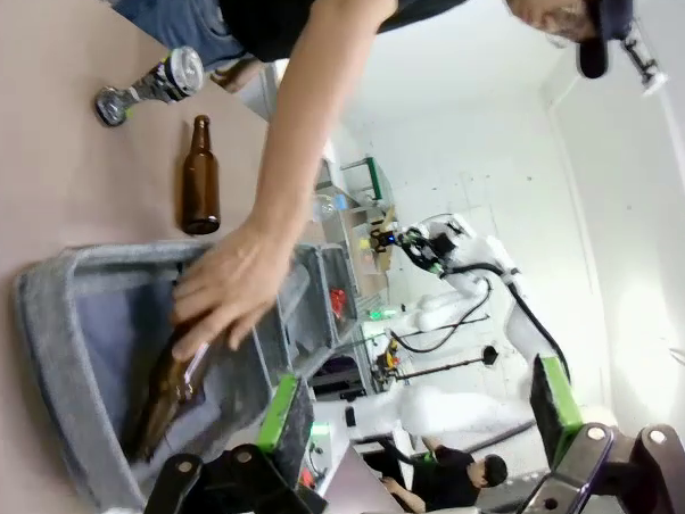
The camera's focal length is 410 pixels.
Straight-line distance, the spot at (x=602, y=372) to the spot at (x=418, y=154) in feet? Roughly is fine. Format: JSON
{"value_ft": 8}
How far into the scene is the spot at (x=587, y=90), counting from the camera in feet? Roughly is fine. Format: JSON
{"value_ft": 8}
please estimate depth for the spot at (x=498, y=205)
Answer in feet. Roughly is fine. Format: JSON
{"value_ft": 11}
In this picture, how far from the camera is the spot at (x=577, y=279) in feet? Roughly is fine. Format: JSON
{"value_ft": 10}
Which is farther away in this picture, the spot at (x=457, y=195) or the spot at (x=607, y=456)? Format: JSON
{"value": "spot at (x=457, y=195)"}
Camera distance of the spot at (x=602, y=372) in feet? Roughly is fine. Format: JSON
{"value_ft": 10}
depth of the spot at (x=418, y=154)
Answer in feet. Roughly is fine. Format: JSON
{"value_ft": 11}
